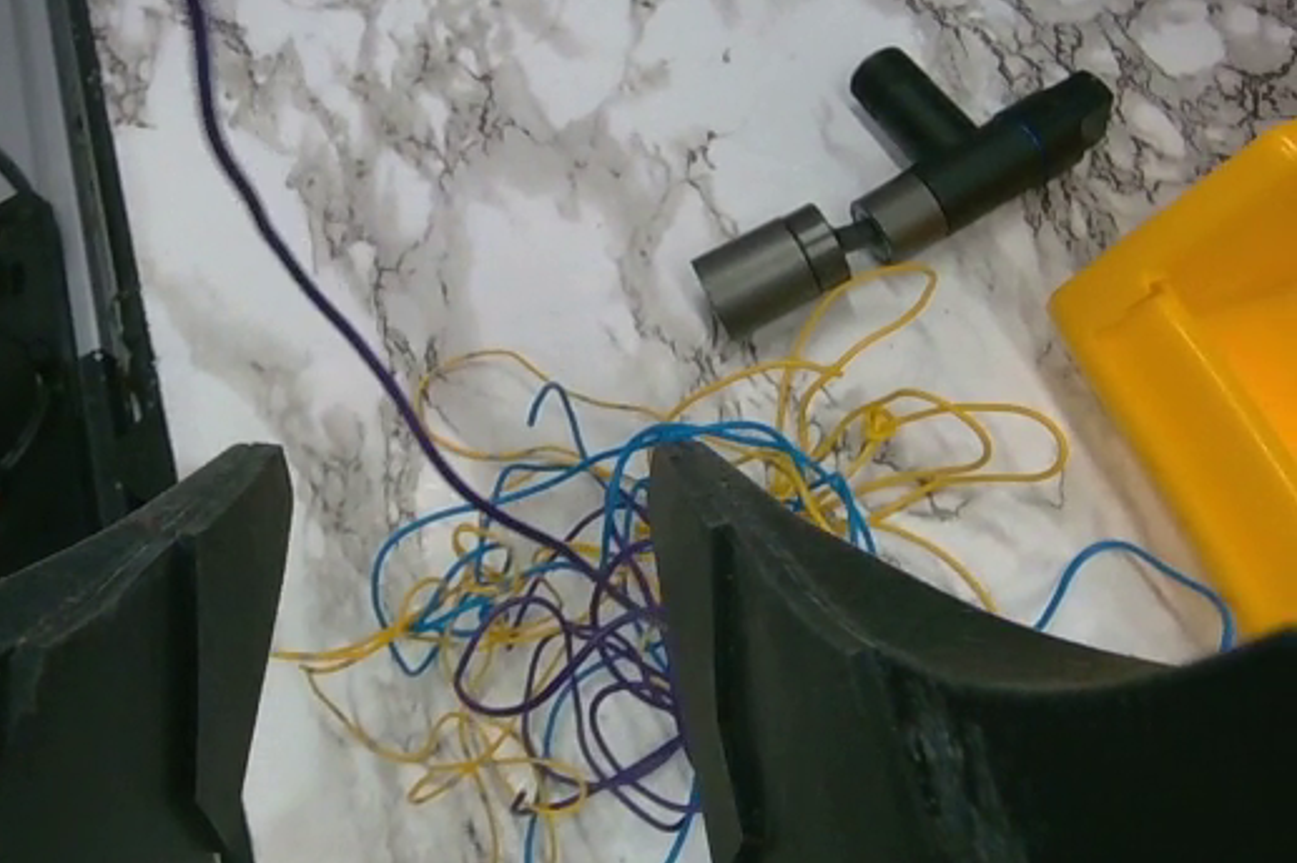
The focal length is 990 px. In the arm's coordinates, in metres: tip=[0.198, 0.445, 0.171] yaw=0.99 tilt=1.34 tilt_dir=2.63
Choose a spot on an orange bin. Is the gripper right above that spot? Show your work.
Orange bin: at (1182, 324)
Spot straight below the gripper: (633, 635)
Gap right in the image ≈ 0.141 m
Gap up in the image ≈ 0.054 m
Image right, in the arm's axes = (cos(yaw), sin(yaw)) = (cos(0.99), sin(0.99)) = (0.549, 0.836)
Image up, in the arm's axes = (-sin(yaw), cos(yaw)) = (-0.836, 0.549)
Move = gap right · image right + gap up · image up = 0.141 · (0.549, 0.836) + 0.054 · (-0.836, 0.549) = (0.032, 0.148) m
Target = tip + move = (0.198, 0.445) + (0.032, 0.148) = (0.230, 0.593) m
Distance to move = √(0.032² + 0.148²) = 0.151 m
Lined up (within 0.02 m)? 0.151 ≥ 0.02, so no
